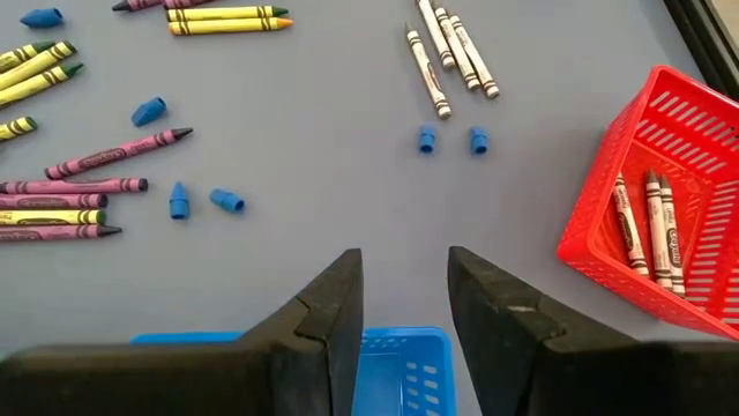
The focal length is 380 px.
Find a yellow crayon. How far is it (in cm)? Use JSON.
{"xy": [239, 24], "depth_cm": 28.5}
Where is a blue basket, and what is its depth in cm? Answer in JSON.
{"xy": [404, 387], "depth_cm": 22.0}
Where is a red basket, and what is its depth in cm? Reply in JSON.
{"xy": [673, 133], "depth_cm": 27.6}
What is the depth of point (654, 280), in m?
0.26
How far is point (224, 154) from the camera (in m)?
0.26
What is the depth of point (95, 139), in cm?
25.1
